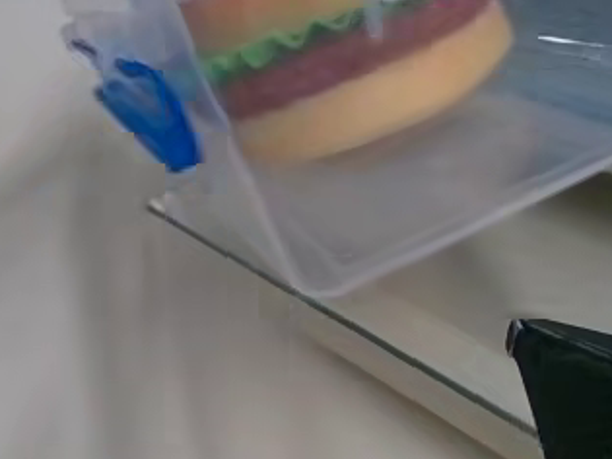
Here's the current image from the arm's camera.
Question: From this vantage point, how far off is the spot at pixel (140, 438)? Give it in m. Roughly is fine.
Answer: 0.24 m

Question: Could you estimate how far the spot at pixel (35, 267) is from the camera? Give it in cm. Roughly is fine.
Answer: 32 cm

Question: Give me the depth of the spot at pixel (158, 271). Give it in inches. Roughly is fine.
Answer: 12 in

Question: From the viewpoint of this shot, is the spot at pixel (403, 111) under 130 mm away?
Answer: no

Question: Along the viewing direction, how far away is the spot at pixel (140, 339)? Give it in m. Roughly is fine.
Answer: 0.27 m

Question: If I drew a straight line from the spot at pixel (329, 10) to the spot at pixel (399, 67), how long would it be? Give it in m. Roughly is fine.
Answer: 0.02 m

